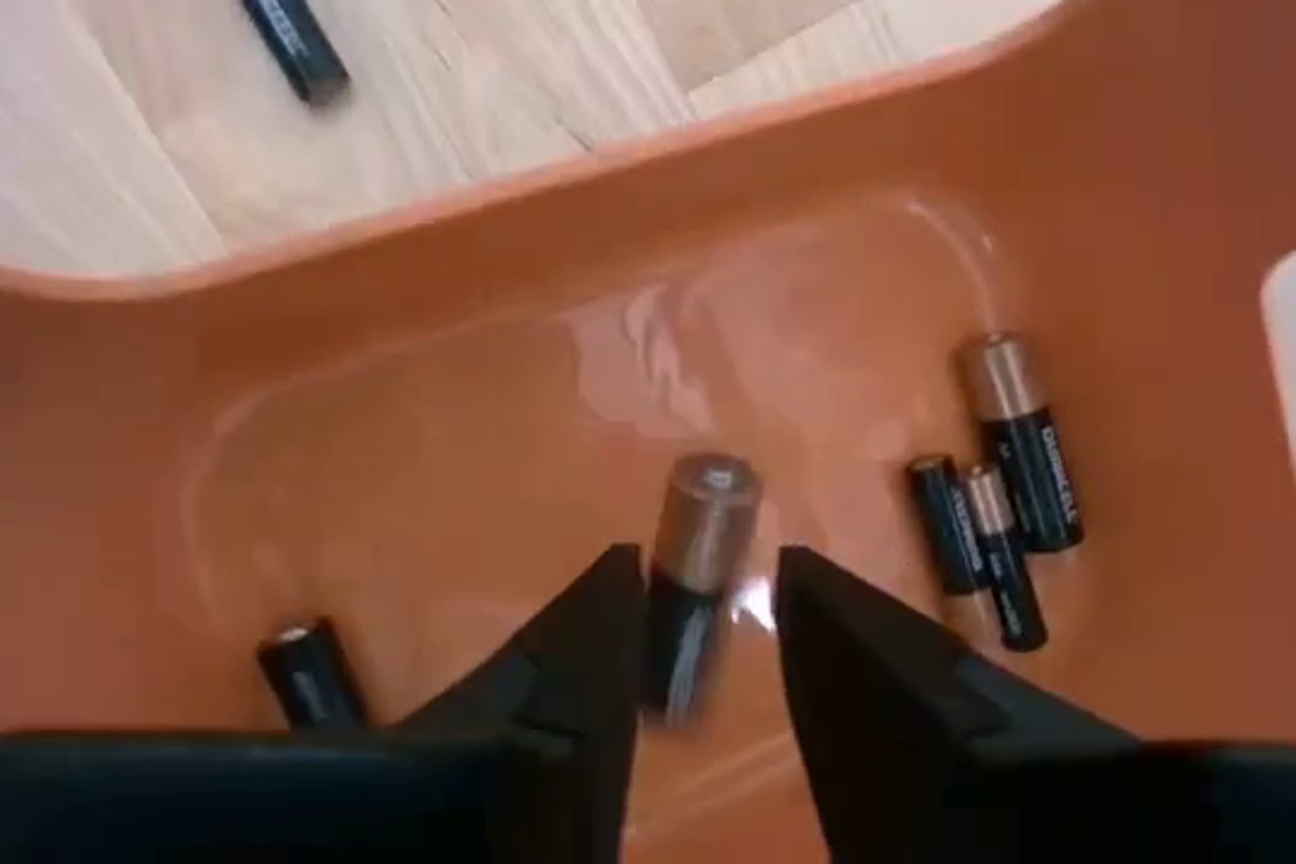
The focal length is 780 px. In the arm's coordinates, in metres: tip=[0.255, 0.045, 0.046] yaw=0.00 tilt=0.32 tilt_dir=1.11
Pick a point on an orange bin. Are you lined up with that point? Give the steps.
Orange bin: pixel (469, 313)
Going straight down, the gripper lands at: (650, 503)
Gap right in the image ≈ -0.037 m
Gap up in the image ≈ 0.040 m
Image right, in the arm's axes = (cos(yaw), sin(yaw)) = (cos(0.00), sin(0.00)) = (1.000, 0.000)
Image up, in the arm's axes = (-sin(yaw), cos(yaw)) = (0.000, 1.000)
Move = gap right × image right + gap up × image up = -0.037 × (1.000, 0.000) + 0.040 × (0.000, 1.000) = (-0.037, 0.040) m
Goal = tip + move = (0.255, 0.045) + (-0.037, 0.040) = (0.218, 0.085) m
Distance to move = √((-0.037)² + 0.040²) = 0.054 m
Lined up (within 0.02 m)? 0.054 ≥ 0.02, so no
